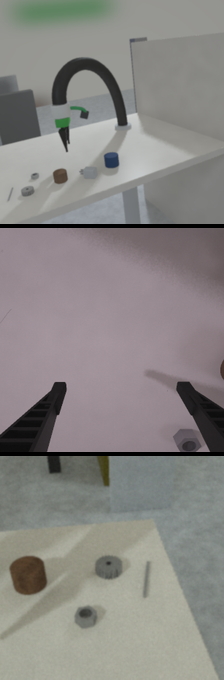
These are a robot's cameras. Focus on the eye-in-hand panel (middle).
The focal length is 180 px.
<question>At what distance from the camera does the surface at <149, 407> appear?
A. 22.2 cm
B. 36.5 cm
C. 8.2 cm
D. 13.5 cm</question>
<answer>A</answer>
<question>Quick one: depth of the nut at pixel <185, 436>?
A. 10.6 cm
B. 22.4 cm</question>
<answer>B</answer>
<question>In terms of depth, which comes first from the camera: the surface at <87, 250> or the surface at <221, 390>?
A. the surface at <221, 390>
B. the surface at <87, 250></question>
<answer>B</answer>
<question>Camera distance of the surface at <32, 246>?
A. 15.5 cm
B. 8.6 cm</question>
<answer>A</answer>
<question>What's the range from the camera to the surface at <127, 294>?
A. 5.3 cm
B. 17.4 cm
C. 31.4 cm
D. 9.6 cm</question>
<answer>B</answer>
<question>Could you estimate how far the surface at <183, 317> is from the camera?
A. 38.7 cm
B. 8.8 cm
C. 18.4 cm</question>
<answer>C</answer>
